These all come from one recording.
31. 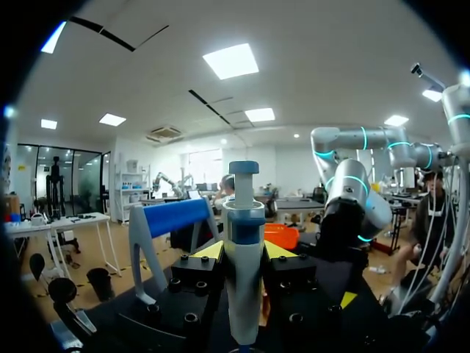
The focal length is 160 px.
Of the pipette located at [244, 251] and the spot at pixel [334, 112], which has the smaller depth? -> The pipette located at [244, 251] is nearer the lens.
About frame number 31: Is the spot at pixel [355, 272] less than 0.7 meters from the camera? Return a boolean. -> true
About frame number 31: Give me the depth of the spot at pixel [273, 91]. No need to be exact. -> The camera is 2.3 meters from the spot at pixel [273, 91].
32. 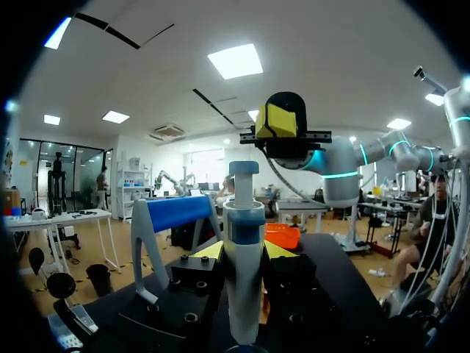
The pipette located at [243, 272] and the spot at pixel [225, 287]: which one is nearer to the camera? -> The pipette located at [243, 272] is nearer.
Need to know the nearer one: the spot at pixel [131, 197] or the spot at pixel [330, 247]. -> That would be the spot at pixel [330, 247].
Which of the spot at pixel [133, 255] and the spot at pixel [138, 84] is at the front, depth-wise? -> The spot at pixel [133, 255] is the nearer one.
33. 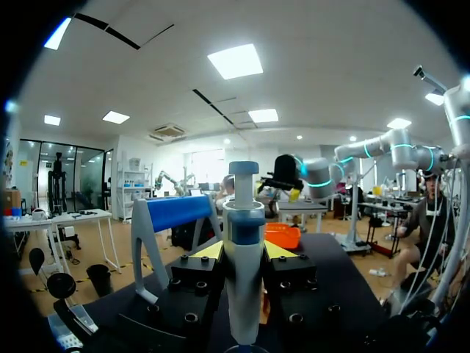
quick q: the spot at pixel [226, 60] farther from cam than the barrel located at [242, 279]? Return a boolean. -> true
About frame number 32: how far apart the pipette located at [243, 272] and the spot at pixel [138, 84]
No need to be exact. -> Somewhere around 2.8 meters.
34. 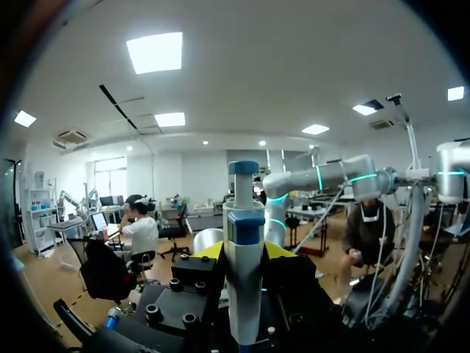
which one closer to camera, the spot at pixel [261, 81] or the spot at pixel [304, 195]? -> The spot at pixel [261, 81] is closest.
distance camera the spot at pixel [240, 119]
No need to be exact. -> Estimated at 3.2 meters.
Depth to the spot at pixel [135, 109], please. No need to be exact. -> I'd estimate 2.0 meters.
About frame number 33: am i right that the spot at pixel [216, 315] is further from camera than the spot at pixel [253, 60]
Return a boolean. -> false
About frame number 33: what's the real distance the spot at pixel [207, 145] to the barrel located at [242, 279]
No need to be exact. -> Estimated: 5.6 meters.
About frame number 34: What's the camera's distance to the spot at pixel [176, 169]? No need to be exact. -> 4.9 meters from the camera.
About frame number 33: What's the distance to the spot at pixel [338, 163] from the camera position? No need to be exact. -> Estimated at 0.7 meters.
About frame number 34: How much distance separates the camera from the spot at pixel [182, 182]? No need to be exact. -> I'd estimate 4.9 meters.
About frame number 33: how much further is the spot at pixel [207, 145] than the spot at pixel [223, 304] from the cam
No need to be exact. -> 5.1 meters, approximately.
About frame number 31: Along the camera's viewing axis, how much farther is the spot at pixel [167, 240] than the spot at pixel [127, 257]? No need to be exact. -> My estimate is 1.0 meters.
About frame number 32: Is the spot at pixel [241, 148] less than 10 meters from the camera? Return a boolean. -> true
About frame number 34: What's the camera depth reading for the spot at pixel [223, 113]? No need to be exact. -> About 2.9 meters.
